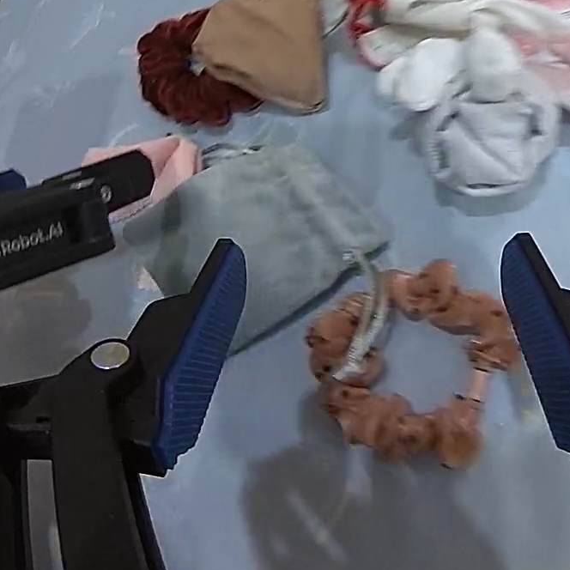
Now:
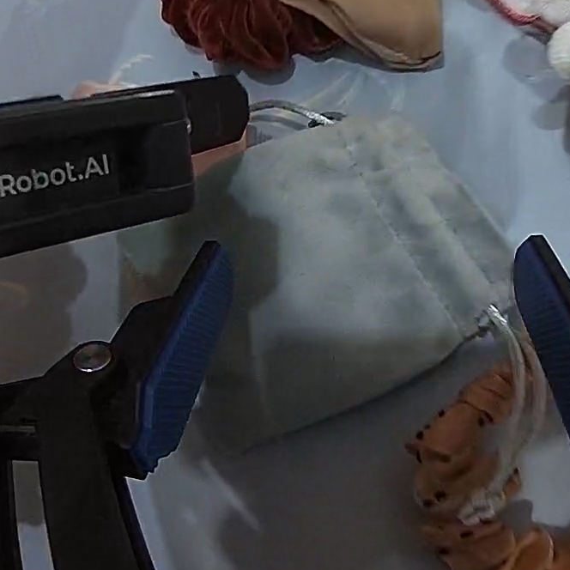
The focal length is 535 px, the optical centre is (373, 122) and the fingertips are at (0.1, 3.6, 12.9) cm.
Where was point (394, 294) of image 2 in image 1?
[293, 249]
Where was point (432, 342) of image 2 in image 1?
[318, 276]
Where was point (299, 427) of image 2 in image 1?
[239, 347]
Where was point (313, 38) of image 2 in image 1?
[244, 100]
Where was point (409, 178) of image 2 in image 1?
[301, 178]
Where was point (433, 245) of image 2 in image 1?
[316, 216]
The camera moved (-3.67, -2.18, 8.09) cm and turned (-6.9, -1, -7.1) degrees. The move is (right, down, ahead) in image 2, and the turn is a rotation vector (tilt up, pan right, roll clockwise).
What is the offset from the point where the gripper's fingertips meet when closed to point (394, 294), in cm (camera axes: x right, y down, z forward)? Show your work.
Same point in image 1: (293, 249)
Lens distortion: small
Corrected for the turn = (293, 249) rotated by (6.9, 1, 7.1) degrees = (293, 172)
Parallax in y = 172 - 294 = -122 px
Pixels from centre = 172 - 122 = 50 px
Depth = (focal length · move down - pixels from centre · move ahead) / parallax = (535 · (-2.18) - 50 · 8.09) / (-122) = (-1166.3 - 404.5) / (-122) = -1570.8 / (-122) = 12.9 cm
Right of the camera ≈ 0.5 cm
Down from the camera ≈ 4.3 cm
Offset = (right, down, depth) - fingertips = (0.5, 4.3, 12.9) - (0.1, 3.6, 12.9) = (0.4, 0.7, 0.0) cm
Between the fingers? yes
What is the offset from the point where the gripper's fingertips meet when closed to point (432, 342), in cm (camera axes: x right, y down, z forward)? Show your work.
Same point in image 1: (318, 276)
Lens distortion: significant, but it mostly cancels in the depth
Corrected for the turn = (318, 276) rotated by (6.9, 1, 7.1) degrees = (315, 201)
Parallax in y = 201 - 342 = -141 px
Pixels from centre = 201 - 122 = 79 px
Depth = (focal length · move down - pixels from centre · move ahead) / parallax = (535 · (-2.18) - 79 · 8.09) / (-141) = (-1166.3 - 639.11) / (-141) = -1805.41 / (-141) = 12.8 cm
Right of the camera ≈ 1.5 cm
Down from the camera ≈ 5.6 cm
Offset = (right, down, depth) - fingertips = (1.5, 5.6, 12.8) - (0.1, 3.6, 12.9) = (1.4, 2.0, -0.1) cm
Between the fingers? no
